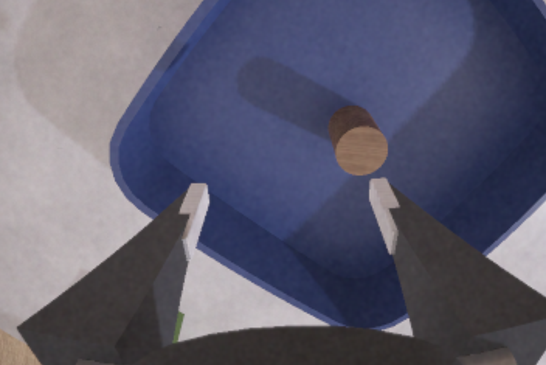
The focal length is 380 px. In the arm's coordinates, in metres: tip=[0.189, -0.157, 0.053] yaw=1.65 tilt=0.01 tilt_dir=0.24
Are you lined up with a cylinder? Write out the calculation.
Cylinder: at (357, 140)
Going straight down, the gripper lands at: (286, 120)
Error right in the image ≈ 0.035 m
Error up in the image ≈ 0.000 m
Image right, in the arm's axes = (cos(yaw), sin(yaw)) = (cos(1.65), sin(1.65)) = (-0.079, 0.997)
Image up, in the arm's axes = (-sin(yaw), cos(yaw)) = (-0.997, -0.079)
Move = error right × image right + error up × image up = 0.035 × (-0.079, 0.997) + 0.000 × (-0.997, -0.079) = (-0.003, 0.035) m
Goal = tip + move = (0.189, -0.157) + (-0.003, 0.035) = (0.186, -0.122) m
Length of the move = √((-0.003)² + 0.035²) = 0.035 m
Lined up (within 0.02 m)? 0.035 ≥ 0.02, so no
